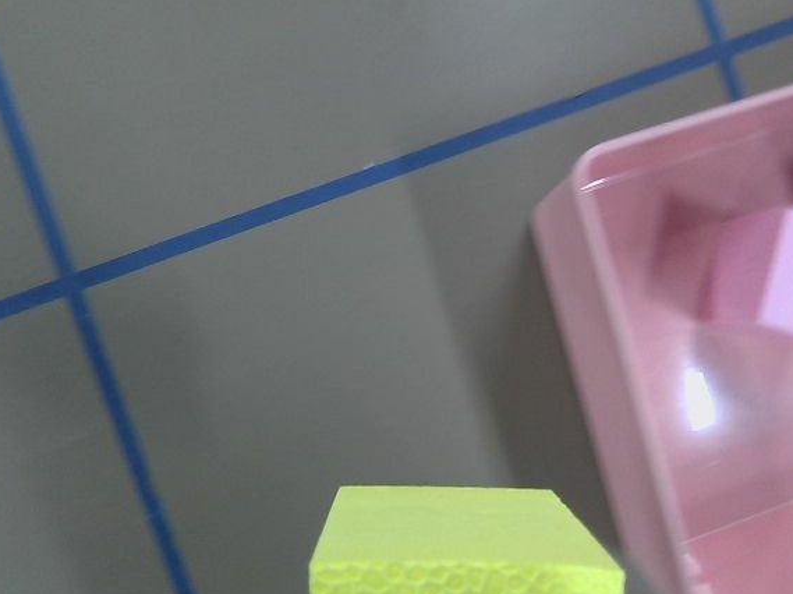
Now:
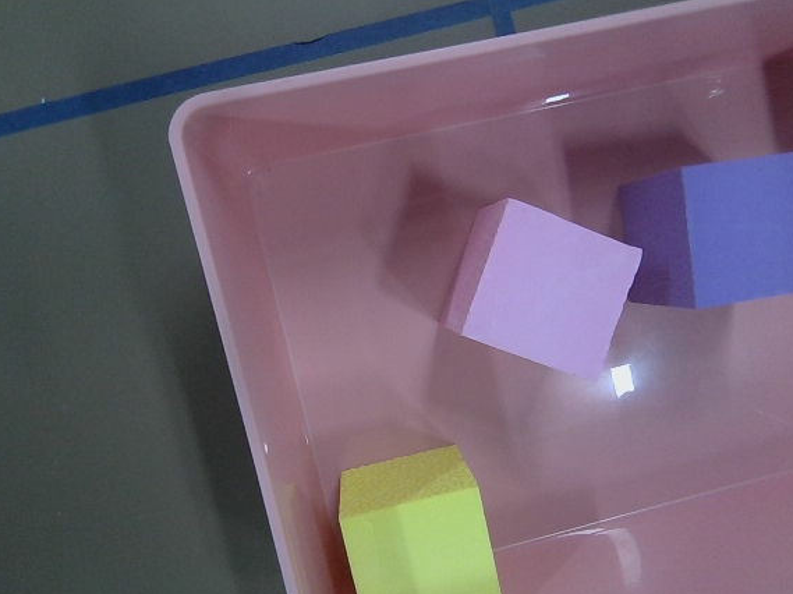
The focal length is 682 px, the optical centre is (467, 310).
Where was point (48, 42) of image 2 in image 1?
[367, 118]
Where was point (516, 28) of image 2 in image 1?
[738, 71]
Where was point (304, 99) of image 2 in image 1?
[656, 143]
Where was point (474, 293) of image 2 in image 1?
[764, 285]
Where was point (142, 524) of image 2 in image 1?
hidden
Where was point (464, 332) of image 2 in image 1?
[762, 320]
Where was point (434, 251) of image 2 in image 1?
[689, 259]
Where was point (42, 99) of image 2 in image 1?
[366, 164]
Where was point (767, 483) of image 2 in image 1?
out of view
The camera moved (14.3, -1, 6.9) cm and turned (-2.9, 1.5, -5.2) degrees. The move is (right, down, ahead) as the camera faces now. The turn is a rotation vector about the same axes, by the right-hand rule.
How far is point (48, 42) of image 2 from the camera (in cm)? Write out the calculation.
Match in image 1: (367, 118)
Lens distortion: small
With the camera's turn undone = (367, 118) rotated by (2.9, -1.5, 5.2) degrees = (367, 70)
Disparity in x = 367 − 48 = 319 px
Pixels from centre = 367 − 467 = -100 px
Depth = (focal length × move right − pixels from centre × move ahead) ÷ disparity = (682 × 14.3 − (-100) × 6.9) ÷ 319 = (9752.6 − (-690)) ÷ 319 = 10442.6 ÷ 319 = 32.7 cm
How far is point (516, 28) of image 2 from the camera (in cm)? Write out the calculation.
Match in image 1: (738, 71)
Lens distortion: small
With the camera's turn undone = (738, 71) rotated by (2.9, -1.5, 5.2) degrees = (744, 59)
Disparity in x = 744 − 516 = 228 px
Pixels from centre = 744 − 467 = 277 px
Depth = (focal length × move right − pixels from centre × move ahead) ÷ disparity = (682 × 14.3 − 277 × 6.9) ÷ 228 = (9752.6 − 1911.3) ÷ 228 = 7841.3 ÷ 228 = 34.4 cm
